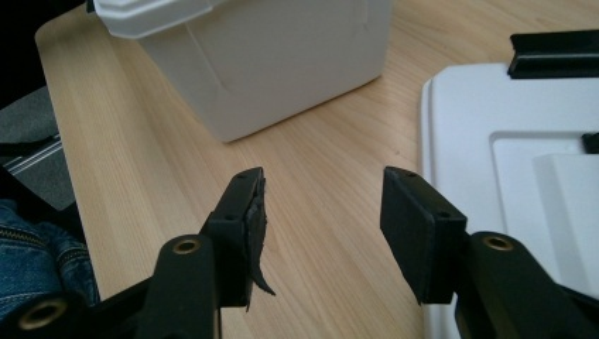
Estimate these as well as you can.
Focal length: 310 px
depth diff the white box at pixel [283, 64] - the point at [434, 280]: 13.3 centimetres
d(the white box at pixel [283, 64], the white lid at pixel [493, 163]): 14.7 centimetres
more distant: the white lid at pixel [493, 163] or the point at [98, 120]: The point at [98, 120]
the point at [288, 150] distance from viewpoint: 24.7 centimetres
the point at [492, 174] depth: 18.2 centimetres
